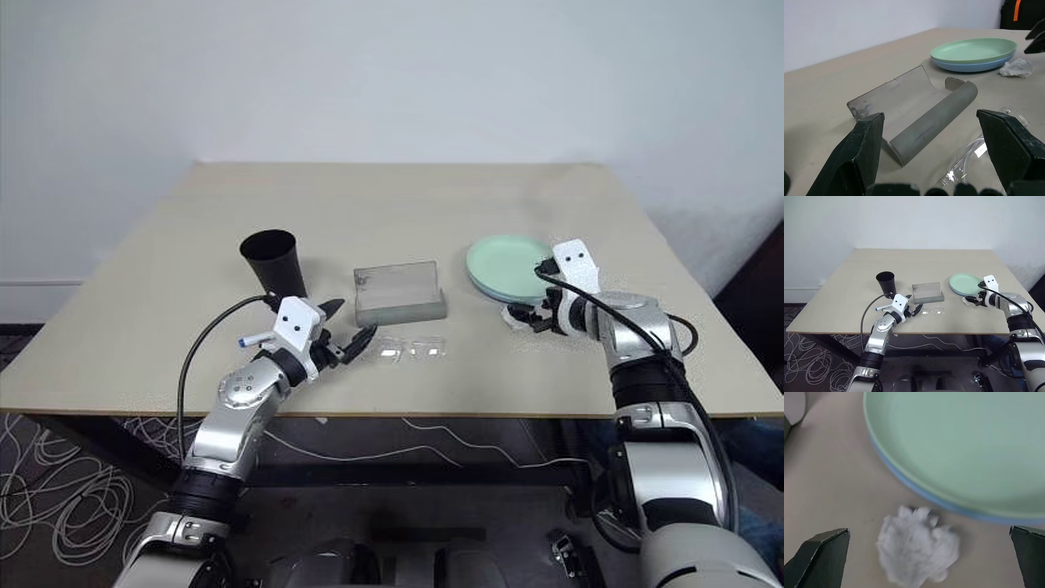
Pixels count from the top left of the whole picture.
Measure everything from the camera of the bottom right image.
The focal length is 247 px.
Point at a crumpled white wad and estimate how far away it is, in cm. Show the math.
Location: (916, 554)
Edge pixels: (881, 527), (949, 568)
Size in the image = √((949 − 881)² + (568 − 527)²) = 79 px
True size ≈ 4.9 cm
Depth = focal length × true size / size in the image = 247 × 4.9 / 79 = 15.3 cm
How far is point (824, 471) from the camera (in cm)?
18.3
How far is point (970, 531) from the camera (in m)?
0.15
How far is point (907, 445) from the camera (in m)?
0.18
